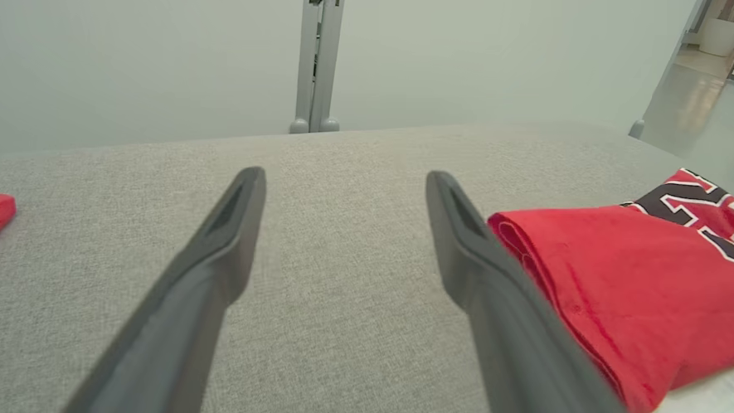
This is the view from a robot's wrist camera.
depth at the jersey near column 639, row 283 (inches): 10.7
the jersey near column 639, row 283 distance from the surface at column 496, row 69 (inches): 29.7
camera range to the surface at column 726, row 410 (inches): 9.1
camera-to-surface at column 660, row 303 distance (inches): 10.4
the surface at column 207, row 2 z-depth (inches): 24.2
camera range to the surface at column 551, row 168 (inches): 18.5
the surface at column 42, row 59 range from camera (inches): 22.0
